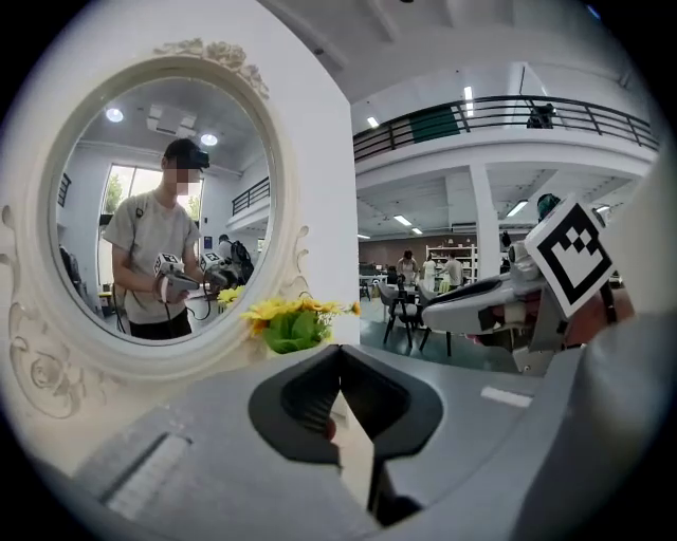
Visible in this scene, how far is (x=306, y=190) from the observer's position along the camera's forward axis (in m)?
0.409

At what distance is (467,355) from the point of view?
56.23 inches

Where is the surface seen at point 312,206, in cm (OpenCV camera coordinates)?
(-7.1, -17.9, 43.5)

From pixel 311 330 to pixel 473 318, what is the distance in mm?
211

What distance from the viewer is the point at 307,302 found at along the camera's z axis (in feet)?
0.879

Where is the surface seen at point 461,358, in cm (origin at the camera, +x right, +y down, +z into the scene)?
(141.1, 102.1, 139.8)

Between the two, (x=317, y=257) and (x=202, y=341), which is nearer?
(x=202, y=341)

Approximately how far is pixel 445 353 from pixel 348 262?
186.1cm

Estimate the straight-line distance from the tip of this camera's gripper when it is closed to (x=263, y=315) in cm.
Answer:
18.0

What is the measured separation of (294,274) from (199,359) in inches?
10.40

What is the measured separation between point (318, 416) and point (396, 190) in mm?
3607

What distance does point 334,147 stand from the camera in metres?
0.547

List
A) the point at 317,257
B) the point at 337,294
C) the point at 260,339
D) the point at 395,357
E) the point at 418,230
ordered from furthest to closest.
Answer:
the point at 418,230
the point at 337,294
the point at 317,257
the point at 260,339
the point at 395,357

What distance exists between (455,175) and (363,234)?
10.111ft

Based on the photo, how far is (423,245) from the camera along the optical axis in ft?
15.965

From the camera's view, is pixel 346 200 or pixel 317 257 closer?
pixel 317 257

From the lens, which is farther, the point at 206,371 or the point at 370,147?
the point at 370,147

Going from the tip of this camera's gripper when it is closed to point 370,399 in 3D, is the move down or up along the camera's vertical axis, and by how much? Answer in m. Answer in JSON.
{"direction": "down", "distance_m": 0.019}

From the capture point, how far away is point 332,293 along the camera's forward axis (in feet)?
1.745

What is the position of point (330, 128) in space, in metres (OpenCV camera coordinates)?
(-0.027, -0.569, 0.518)

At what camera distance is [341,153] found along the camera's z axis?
596 mm

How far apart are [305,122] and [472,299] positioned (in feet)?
1.971

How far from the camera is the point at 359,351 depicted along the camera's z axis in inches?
3.61

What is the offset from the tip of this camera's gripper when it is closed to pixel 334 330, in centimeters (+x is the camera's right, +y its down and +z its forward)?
(-1.7, 16.5, 43.6)

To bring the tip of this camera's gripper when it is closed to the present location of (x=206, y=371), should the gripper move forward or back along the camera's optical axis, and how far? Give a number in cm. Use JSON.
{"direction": "forward", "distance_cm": 9.6}

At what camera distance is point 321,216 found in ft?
1.555

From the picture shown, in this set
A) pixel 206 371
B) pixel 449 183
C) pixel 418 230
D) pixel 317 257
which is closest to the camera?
pixel 206 371
